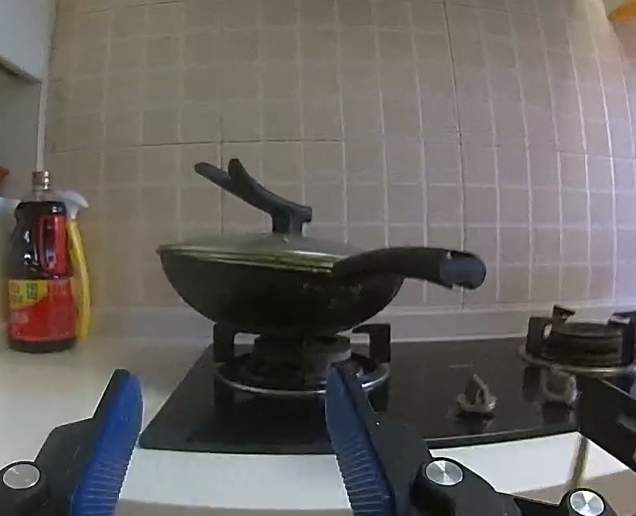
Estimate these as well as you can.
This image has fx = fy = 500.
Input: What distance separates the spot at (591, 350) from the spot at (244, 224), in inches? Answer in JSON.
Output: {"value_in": 24.4}
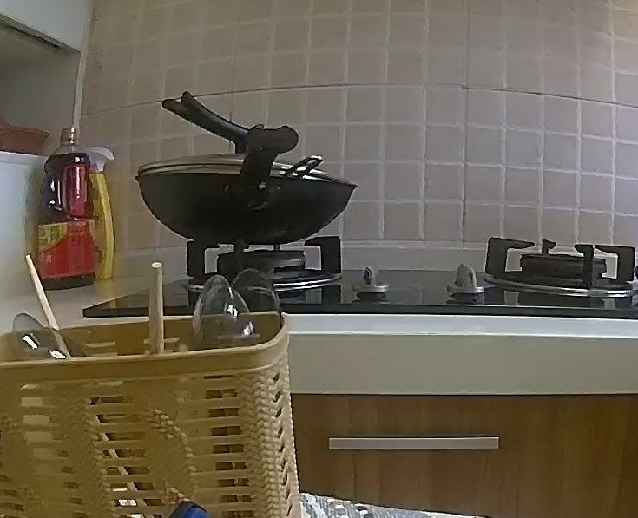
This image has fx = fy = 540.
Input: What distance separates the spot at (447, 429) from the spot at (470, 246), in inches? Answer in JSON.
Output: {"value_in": 24.2}
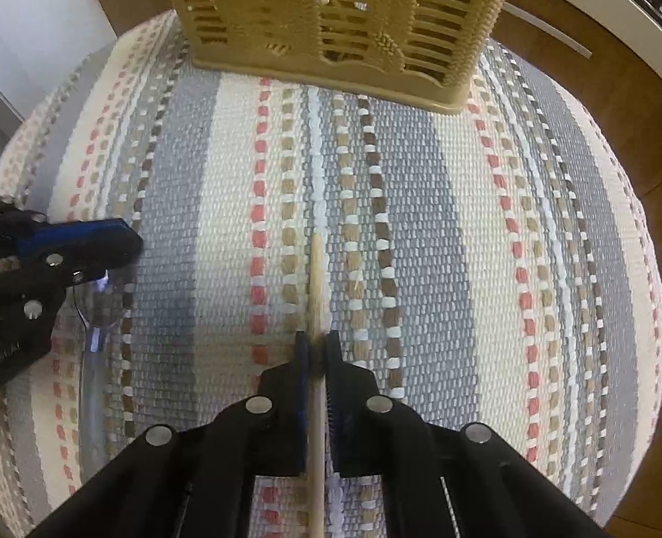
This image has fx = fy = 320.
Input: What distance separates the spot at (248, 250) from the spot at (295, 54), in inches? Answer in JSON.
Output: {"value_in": 4.5}
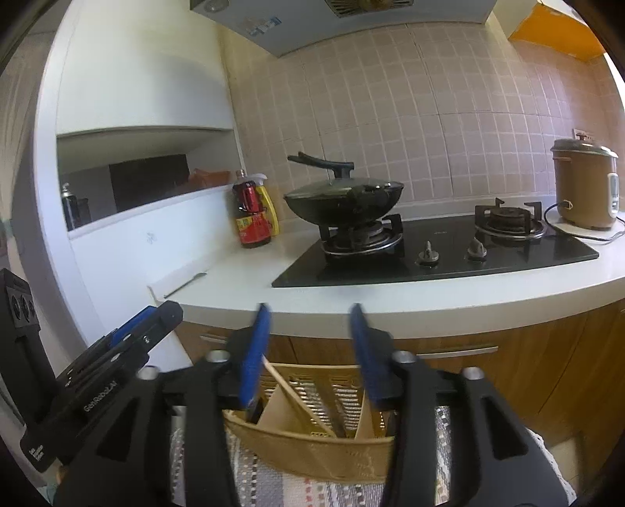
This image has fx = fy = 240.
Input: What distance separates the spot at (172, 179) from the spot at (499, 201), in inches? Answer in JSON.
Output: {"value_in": 52.0}
